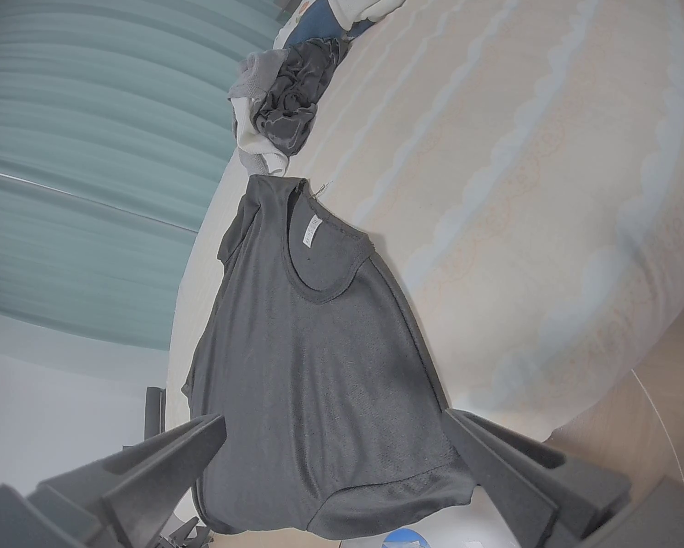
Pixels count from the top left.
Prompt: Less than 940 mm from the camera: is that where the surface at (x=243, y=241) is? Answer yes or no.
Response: Yes.

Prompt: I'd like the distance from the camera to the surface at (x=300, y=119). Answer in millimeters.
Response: 328 mm.

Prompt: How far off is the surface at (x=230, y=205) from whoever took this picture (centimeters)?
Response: 68.3 cm.

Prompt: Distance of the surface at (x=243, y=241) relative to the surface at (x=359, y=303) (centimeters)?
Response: 31.2 cm.

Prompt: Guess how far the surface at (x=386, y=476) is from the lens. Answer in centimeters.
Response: 10.6 cm.

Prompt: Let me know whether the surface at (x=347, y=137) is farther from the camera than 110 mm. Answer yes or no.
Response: Yes.

